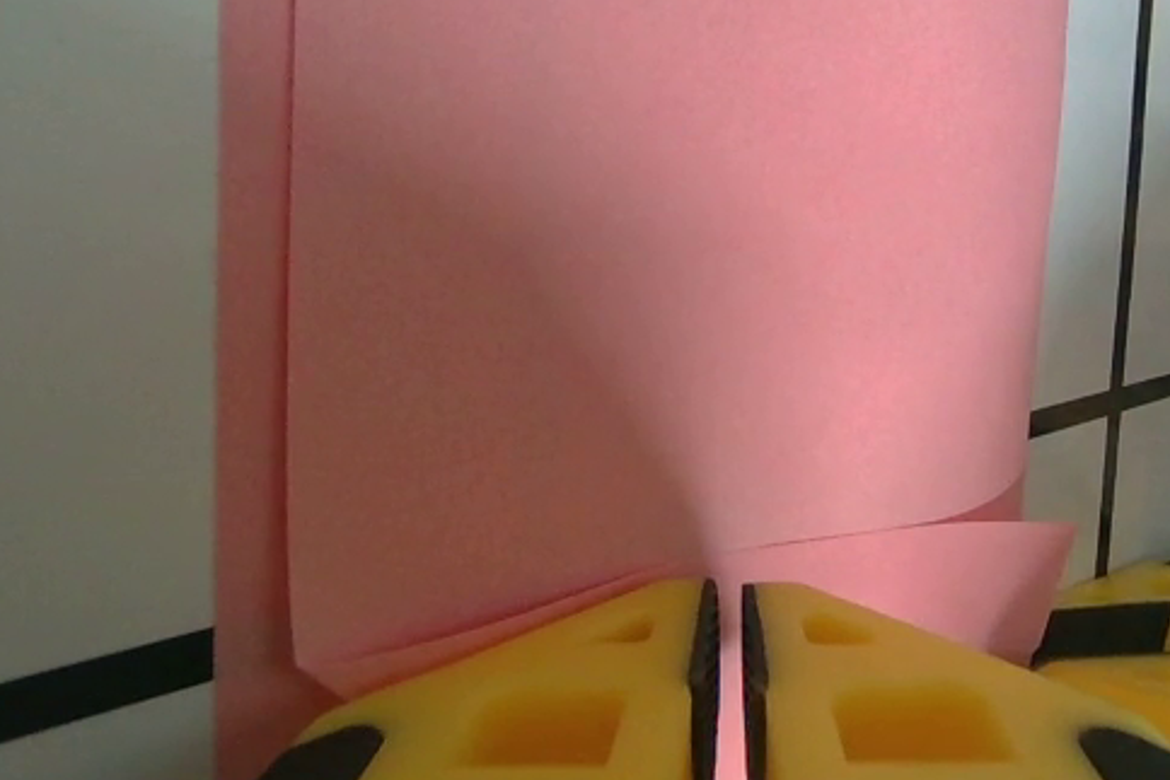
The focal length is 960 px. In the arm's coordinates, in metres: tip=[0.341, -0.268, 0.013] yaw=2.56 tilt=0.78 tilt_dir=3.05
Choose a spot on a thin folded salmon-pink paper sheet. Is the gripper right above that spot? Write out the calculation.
Thin folded salmon-pink paper sheet: pixel (673, 172)
Going straight down, the gripper lands at: (709, 612)
Gap right in the picture ≈ -0.005 m
Gap up in the picture ≈ 0.044 m
Picture right, in the arm's axes = (cos(yaw), sin(yaw)) = (cos(2.56), sin(2.56)) = (-0.836, 0.549)
Picture up, in the arm's axes = (-sin(yaw), cos(yaw)) = (-0.549, -0.836)
Move = gap right × picture right + gap up × picture up = -0.005 × (-0.836, 0.549) + 0.044 × (-0.549, -0.836) = (-0.020, -0.040) m
Goal = tip + move = (0.341, -0.268) + (-0.020, -0.040) = (0.321, -0.308) m
Distance to move = √((-0.020)² + (-0.040)²) = 0.045 m
Lined up (within 0.02 m)? 0.045 ≥ 0.02, so no
